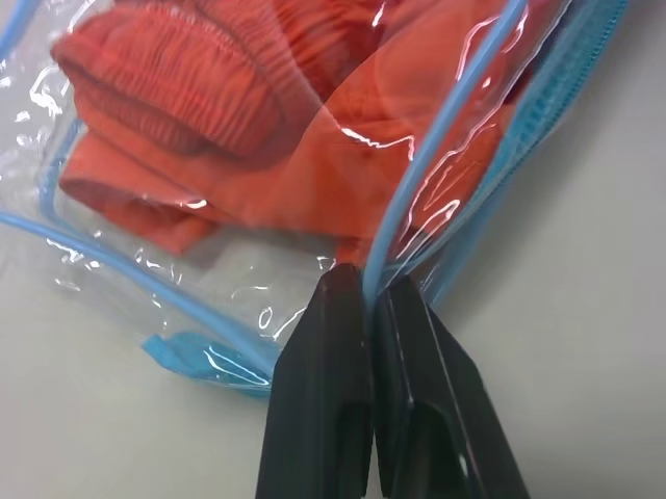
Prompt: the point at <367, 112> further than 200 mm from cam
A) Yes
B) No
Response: B

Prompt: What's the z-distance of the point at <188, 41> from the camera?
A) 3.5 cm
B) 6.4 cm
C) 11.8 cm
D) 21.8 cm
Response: C

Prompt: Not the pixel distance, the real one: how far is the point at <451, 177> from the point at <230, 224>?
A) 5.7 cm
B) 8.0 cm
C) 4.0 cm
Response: B

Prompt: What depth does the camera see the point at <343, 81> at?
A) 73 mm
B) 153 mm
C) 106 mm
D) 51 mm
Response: C

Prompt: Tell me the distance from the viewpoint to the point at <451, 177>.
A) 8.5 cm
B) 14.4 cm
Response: A

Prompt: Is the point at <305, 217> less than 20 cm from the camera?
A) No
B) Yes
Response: B

